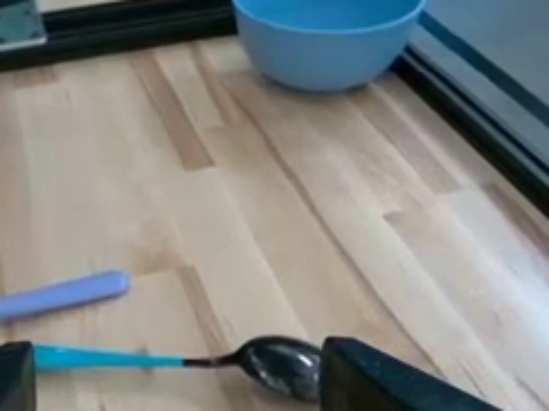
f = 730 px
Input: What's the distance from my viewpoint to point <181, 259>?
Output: 18.1 inches
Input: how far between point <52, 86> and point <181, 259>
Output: 10.1 inches
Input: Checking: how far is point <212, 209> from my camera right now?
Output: 19.7 inches
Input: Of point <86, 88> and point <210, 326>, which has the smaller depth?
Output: point <210, 326>
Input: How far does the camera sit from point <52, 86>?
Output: 24.8 inches
